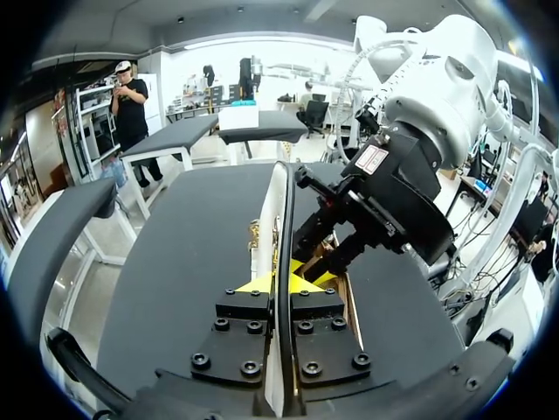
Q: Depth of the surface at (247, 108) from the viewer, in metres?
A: 1.393
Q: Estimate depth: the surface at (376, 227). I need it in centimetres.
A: 15.2
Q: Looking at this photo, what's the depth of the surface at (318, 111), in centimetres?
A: 376.5
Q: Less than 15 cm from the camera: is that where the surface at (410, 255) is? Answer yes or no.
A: No.
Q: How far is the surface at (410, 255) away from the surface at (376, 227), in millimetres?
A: 326
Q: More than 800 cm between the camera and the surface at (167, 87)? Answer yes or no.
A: No.
